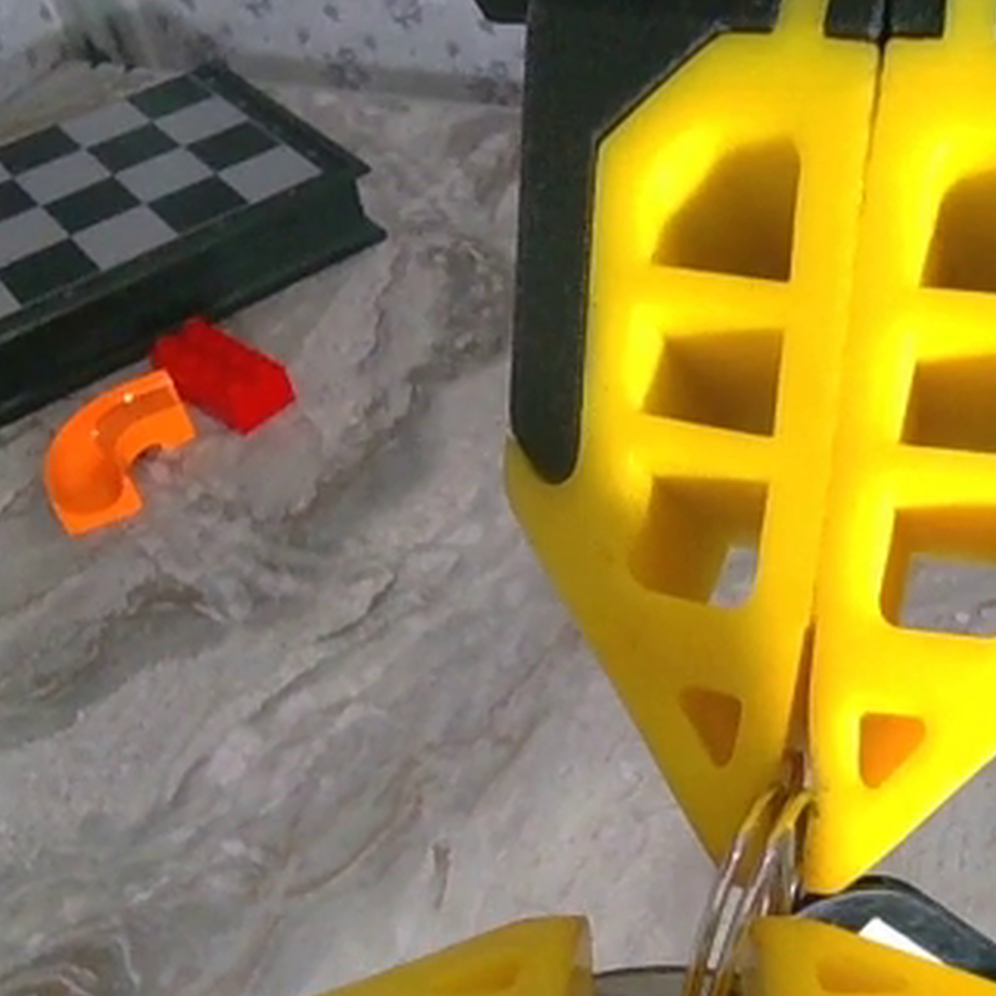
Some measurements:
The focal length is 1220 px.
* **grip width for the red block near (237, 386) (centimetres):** 3
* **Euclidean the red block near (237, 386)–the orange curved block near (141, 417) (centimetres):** 4
